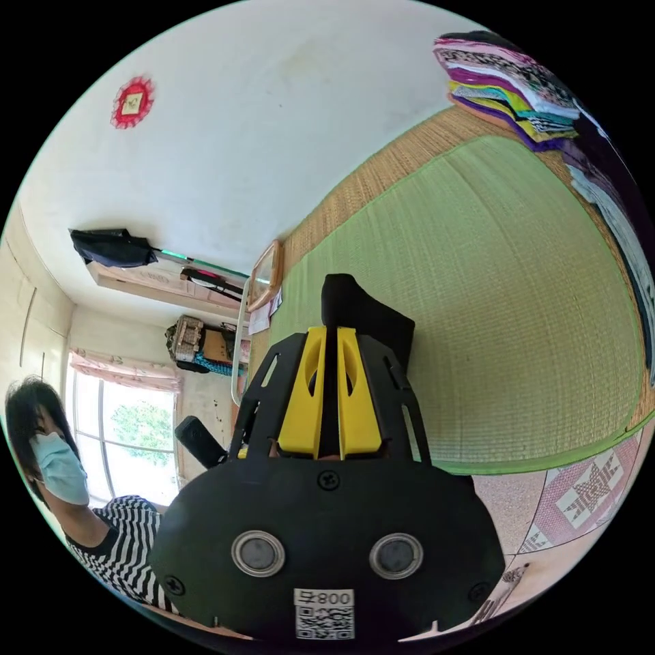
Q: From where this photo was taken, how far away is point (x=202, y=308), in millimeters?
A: 2102
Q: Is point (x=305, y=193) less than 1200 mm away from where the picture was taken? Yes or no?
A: yes
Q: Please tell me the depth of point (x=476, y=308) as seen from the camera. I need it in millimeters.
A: 318
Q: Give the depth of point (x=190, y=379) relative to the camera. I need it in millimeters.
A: 2630
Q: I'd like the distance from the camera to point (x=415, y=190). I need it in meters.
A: 0.460
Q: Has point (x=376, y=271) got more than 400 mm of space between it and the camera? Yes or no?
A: yes
